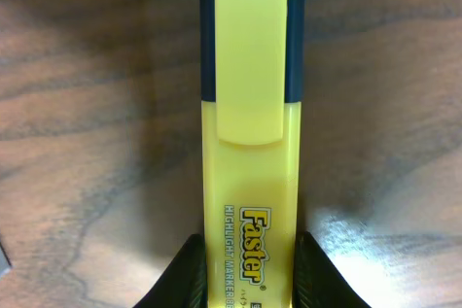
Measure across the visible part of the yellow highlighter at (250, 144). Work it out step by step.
True span ≈ 2.3 cm
Endpoints: (203, 144), (299, 144)
Span in pixels = 299 - 203 = 96 px
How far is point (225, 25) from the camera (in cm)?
6.8
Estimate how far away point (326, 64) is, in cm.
8.5
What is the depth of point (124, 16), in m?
0.08
